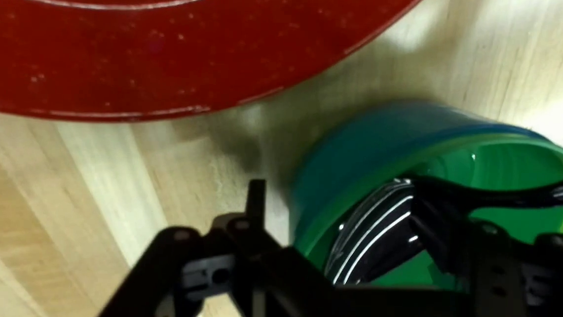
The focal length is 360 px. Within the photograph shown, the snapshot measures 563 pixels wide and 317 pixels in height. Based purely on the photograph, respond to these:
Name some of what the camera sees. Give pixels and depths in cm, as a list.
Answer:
- green-and-blue round plastic bowl (350, 148): 13.7 cm
- glossy black spoon (380, 234): 15.6 cm

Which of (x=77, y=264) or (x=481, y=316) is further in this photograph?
(x=77, y=264)

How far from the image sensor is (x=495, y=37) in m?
0.15

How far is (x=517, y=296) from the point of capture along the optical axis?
84 millimetres

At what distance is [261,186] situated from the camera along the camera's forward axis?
0.15 m

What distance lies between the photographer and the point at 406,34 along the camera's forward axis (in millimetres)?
145

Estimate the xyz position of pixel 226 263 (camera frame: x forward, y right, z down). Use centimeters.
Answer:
(11.3, -1.7, 3.3)

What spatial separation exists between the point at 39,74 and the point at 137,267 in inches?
2.61

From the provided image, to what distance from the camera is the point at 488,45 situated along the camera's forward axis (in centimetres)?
15.4

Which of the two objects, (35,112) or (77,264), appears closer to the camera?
(35,112)

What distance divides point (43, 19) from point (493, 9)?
161 mm

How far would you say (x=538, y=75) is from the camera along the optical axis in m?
0.17

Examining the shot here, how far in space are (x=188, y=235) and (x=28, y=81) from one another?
2.65 inches

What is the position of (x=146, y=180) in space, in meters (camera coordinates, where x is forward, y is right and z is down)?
(0.163, -0.061, 0.010)

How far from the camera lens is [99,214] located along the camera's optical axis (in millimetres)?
168

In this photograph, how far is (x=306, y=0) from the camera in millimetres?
113
